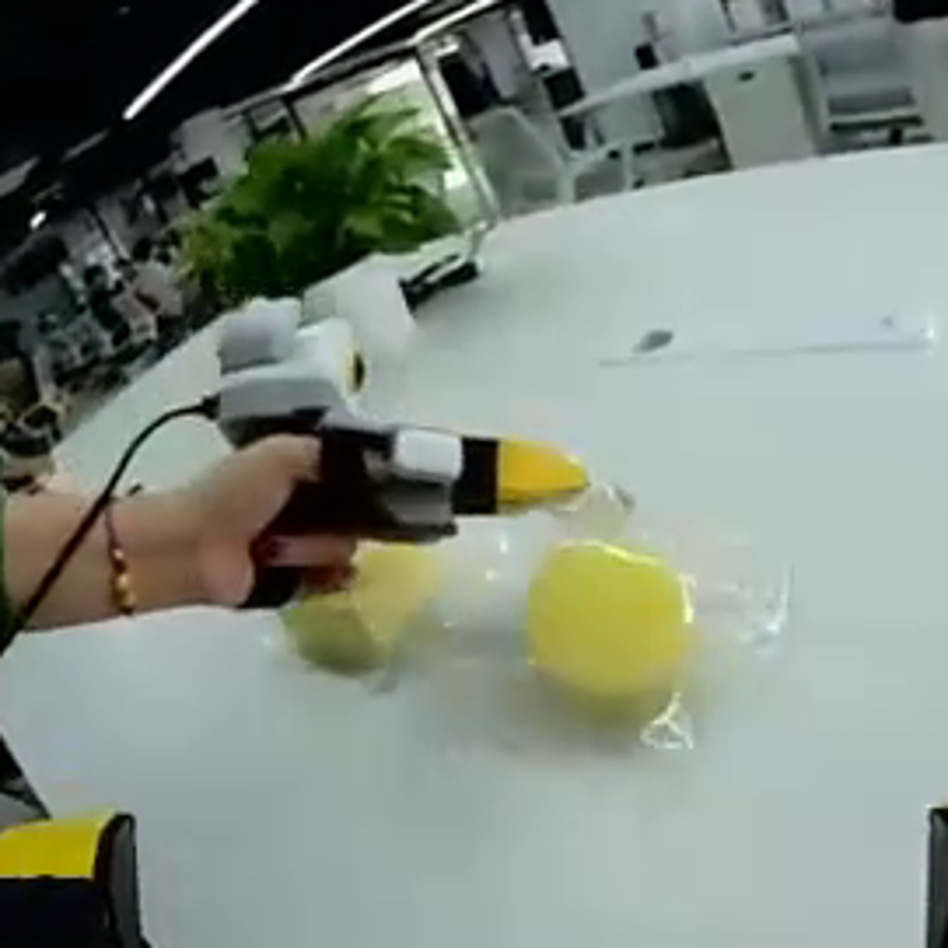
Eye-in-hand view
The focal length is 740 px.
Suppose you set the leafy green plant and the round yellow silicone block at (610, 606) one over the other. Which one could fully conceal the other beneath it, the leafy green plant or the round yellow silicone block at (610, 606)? the leafy green plant
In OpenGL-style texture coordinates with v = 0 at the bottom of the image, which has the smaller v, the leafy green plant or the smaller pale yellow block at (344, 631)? the smaller pale yellow block
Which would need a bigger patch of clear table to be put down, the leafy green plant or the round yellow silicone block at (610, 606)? the leafy green plant
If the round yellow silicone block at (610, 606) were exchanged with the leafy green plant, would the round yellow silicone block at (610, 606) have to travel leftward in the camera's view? yes
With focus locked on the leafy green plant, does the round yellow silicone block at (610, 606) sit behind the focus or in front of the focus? in front of the focus
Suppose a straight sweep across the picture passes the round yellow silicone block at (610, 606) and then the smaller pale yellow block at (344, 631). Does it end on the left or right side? left
